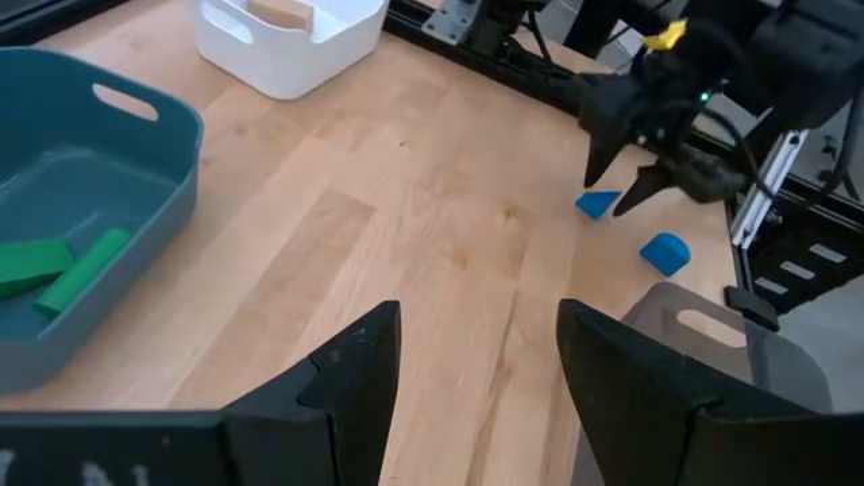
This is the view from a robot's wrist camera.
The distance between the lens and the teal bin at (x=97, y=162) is 0.333 metres.
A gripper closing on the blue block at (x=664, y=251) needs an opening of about 0.037 metres.
